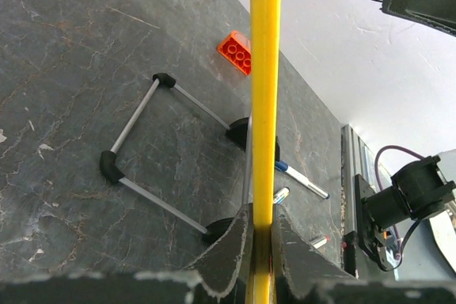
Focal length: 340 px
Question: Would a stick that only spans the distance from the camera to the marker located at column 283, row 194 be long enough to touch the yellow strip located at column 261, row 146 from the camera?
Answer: Yes.

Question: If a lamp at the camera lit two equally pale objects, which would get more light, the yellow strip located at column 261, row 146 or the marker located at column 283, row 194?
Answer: The yellow strip.

